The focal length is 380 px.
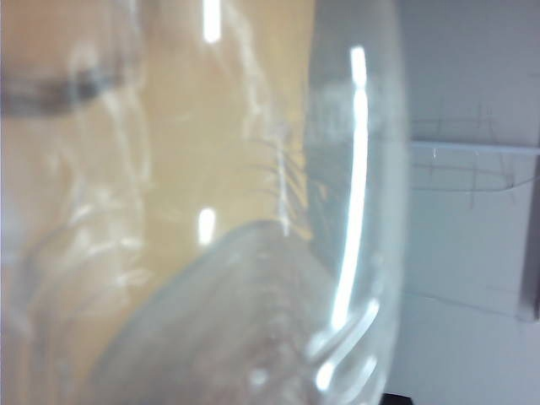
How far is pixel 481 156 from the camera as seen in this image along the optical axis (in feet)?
4.816

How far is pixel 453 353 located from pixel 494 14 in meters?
1.302

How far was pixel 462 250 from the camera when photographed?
1.500 metres

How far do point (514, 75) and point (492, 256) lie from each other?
0.675 m

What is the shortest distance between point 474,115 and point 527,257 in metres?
0.568

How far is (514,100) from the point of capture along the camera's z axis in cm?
142.1

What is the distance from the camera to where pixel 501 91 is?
1433mm

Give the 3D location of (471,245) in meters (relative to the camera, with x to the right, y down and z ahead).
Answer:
(0.759, 0.173, 1.491)

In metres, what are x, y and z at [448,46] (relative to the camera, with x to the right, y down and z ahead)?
(0.668, -0.595, 1.485)

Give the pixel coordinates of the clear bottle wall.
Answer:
(254,252)

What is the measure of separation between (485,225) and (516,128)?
0.375m

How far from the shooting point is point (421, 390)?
1557 millimetres

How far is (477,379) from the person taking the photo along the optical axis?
1.495m

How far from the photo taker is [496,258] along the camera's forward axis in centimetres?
146.3

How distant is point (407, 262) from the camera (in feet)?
5.127
